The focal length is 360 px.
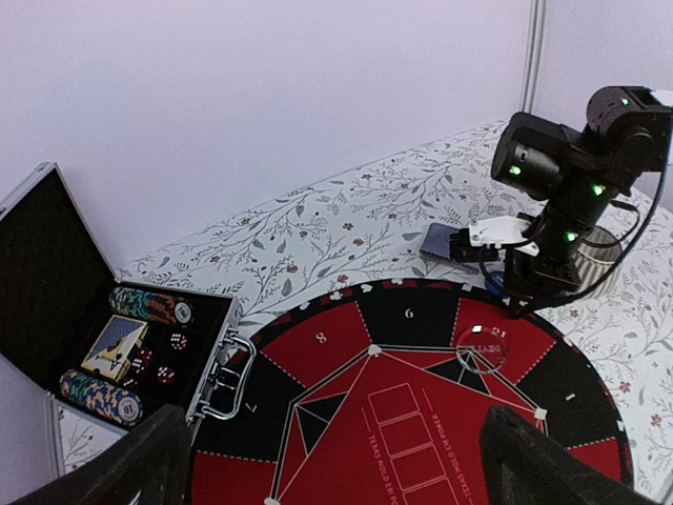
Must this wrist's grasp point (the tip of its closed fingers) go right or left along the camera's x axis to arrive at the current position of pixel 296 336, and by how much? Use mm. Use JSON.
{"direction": "left", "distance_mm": 45}

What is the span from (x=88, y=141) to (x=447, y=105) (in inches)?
26.62

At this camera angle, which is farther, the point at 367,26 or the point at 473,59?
the point at 473,59

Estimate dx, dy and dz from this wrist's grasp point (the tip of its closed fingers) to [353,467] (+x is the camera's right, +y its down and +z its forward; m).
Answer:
(0.020, 0.158, 0.206)

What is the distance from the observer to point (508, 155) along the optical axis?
11.02 inches

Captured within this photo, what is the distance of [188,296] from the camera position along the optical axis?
43.8cm

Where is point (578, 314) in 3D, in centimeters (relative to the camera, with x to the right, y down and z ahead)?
(32.7, 8.7, 39.5)

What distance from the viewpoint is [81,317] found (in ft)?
1.326

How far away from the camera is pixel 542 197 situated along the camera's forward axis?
29.4 cm

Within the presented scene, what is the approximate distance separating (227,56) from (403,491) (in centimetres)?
56.4

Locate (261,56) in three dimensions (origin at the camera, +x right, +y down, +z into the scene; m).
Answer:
(-0.105, -0.280, 0.465)

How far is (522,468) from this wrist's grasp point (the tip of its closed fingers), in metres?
0.053

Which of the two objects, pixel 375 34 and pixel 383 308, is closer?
pixel 383 308

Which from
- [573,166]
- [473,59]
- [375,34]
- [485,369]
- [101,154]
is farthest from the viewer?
[473,59]

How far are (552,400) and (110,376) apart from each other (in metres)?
0.506

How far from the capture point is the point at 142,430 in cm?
7.3

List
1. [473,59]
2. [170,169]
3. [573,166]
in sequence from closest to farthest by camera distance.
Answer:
[573,166], [170,169], [473,59]

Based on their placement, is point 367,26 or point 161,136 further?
point 367,26

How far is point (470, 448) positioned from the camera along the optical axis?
0.298 metres

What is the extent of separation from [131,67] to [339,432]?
19.83 inches

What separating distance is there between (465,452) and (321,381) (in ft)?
0.560

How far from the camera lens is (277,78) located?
19.60 inches

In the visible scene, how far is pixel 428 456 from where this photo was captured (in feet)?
0.984

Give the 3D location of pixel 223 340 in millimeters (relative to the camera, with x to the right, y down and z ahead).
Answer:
(-126, 106, 391)

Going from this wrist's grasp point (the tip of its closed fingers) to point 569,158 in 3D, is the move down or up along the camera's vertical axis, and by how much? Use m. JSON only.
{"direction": "up", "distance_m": 0.130}

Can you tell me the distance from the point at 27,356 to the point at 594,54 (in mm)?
1145

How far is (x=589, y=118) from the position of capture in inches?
10.19
